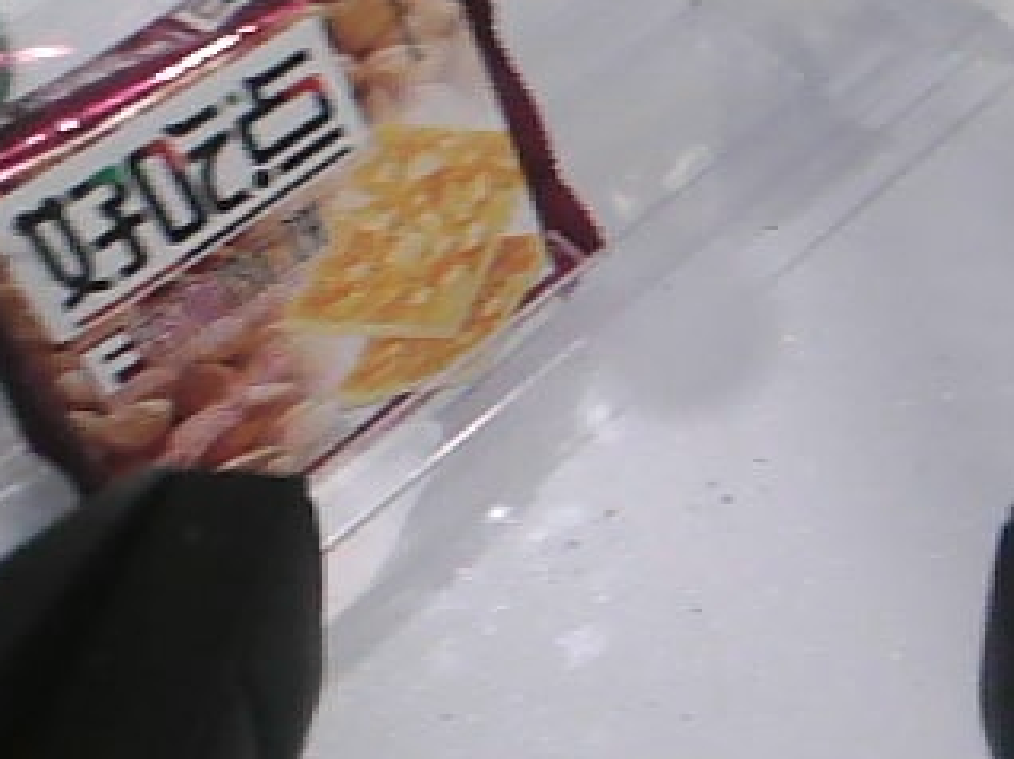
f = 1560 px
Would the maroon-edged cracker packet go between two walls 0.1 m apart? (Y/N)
N
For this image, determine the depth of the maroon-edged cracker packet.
about 0.350 m
